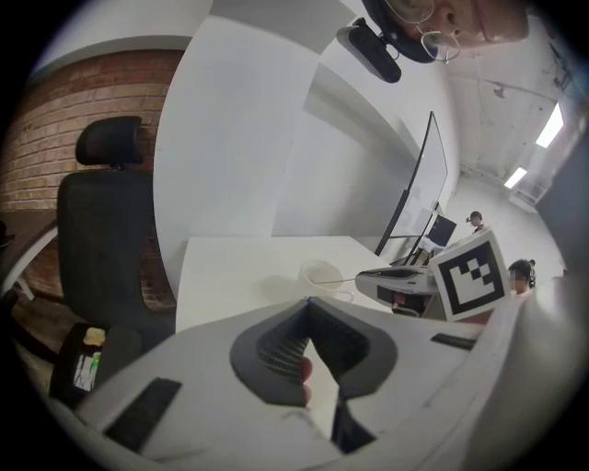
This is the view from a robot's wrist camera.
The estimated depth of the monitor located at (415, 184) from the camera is 68cm.
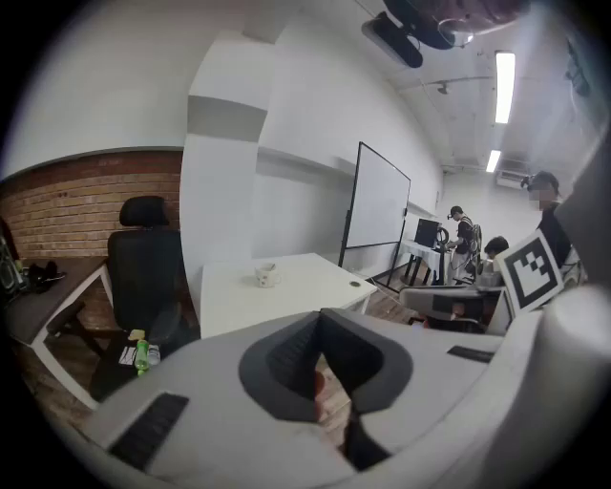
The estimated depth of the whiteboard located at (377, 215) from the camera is 131cm.
